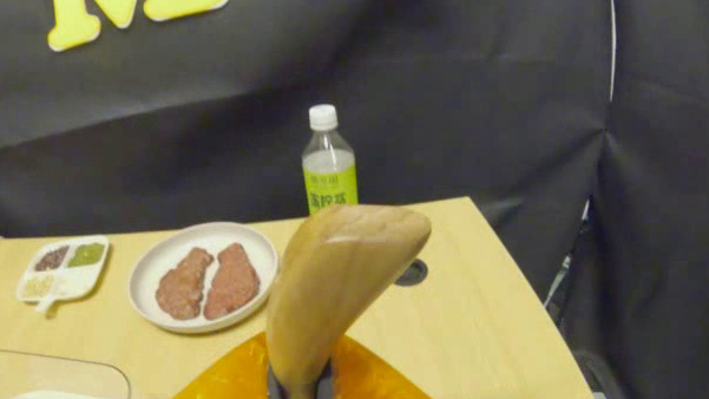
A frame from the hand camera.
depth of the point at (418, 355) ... 33.9 cm.
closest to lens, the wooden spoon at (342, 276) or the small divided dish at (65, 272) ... The wooden spoon.
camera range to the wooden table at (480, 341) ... 34.4 cm.
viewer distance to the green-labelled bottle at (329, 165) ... 41.5 cm.
